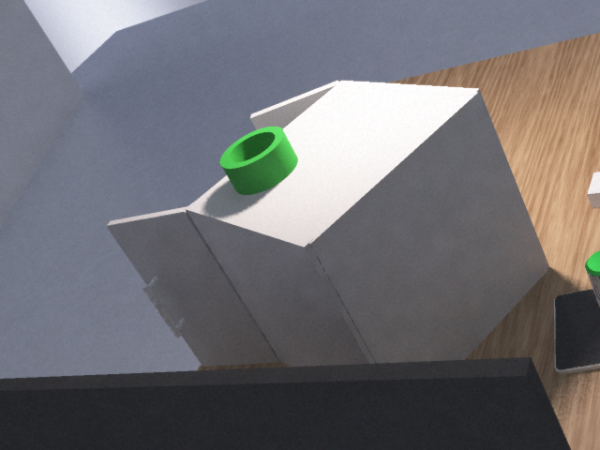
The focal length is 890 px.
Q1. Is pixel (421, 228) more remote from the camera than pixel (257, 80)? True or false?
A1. false

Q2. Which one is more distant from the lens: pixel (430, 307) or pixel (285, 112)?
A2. pixel (285, 112)

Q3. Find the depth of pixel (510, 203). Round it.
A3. ~1.3 meters

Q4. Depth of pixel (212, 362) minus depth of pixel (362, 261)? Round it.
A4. ~0.4 meters

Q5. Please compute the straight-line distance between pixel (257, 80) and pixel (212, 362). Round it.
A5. ~3.5 meters

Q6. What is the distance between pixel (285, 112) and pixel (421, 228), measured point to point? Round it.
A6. ~0.4 meters

